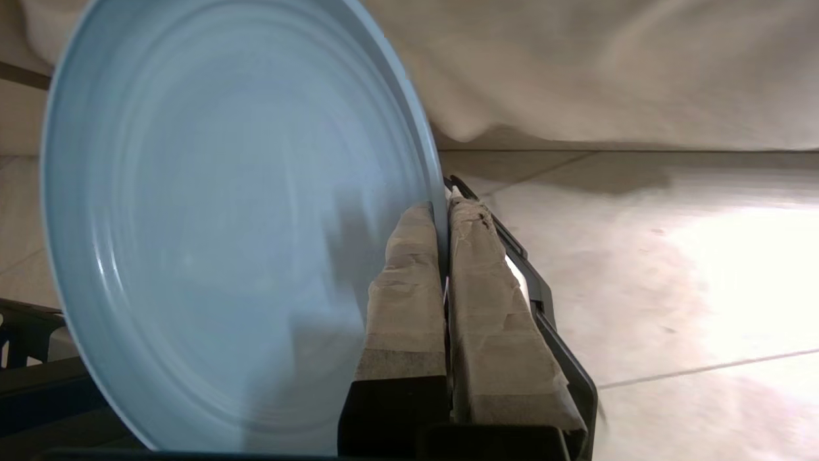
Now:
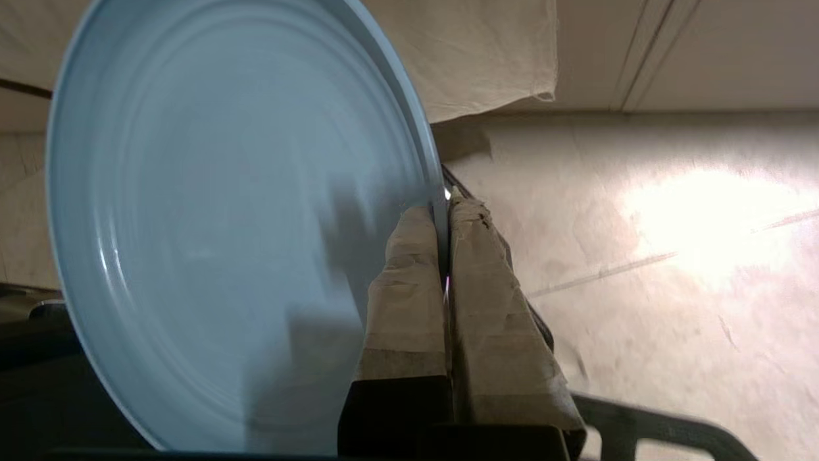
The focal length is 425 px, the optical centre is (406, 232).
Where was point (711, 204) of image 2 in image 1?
out of view
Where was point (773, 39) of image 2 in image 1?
out of view
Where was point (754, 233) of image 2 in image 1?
out of view
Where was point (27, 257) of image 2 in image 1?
hidden
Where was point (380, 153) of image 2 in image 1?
moved
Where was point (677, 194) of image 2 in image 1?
out of view
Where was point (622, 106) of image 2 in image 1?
out of view
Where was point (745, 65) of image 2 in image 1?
out of view
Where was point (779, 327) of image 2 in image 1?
out of view
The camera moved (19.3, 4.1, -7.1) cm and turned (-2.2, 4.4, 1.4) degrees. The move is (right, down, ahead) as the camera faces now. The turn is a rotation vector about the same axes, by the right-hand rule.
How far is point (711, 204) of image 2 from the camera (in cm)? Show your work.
In image 1: out of view, so can't triangulate
Estimated depth ~ 56.8 cm
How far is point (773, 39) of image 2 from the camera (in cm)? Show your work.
In image 1: out of view, so can't triangulate
Estimated depth ~ 34.0 cm
